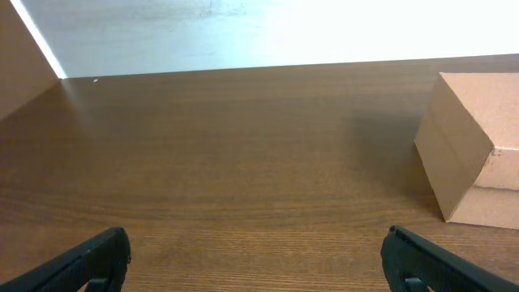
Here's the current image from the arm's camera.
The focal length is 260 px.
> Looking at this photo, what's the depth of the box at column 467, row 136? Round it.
The camera is 9in from the box at column 467, row 136.
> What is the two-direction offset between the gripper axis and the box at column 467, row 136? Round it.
It's 7in to the right and 1in down in the gripper's frame.
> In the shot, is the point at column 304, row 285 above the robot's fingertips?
No.
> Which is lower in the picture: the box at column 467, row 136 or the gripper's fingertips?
In the picture, the gripper's fingertips appear lower than the box at column 467, row 136.
